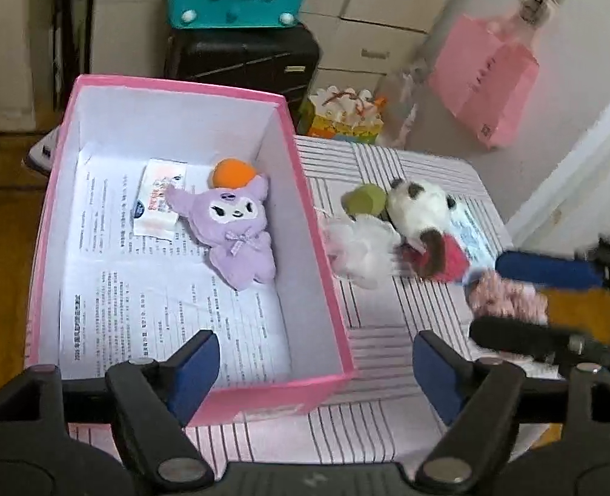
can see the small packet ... True.
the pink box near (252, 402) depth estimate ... 269 millimetres.
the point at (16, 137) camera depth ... 1163 millimetres.
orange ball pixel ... (232, 173)
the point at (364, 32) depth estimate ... 1219 millimetres.
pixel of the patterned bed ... Patterned bed not visible.
